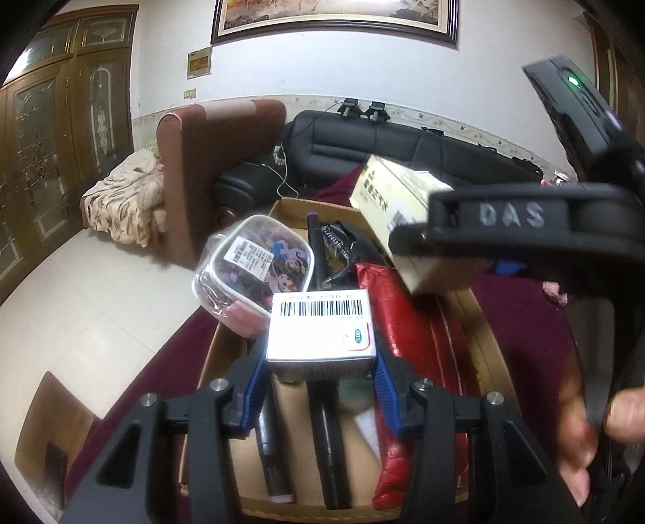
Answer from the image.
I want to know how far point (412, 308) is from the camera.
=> 5.7 in
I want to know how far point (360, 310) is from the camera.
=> 4.2 in
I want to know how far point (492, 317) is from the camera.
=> 9.4 in
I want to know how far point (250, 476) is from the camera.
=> 4.1 in
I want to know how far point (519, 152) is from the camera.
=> 46.2 in
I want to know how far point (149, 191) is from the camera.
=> 41.2 in
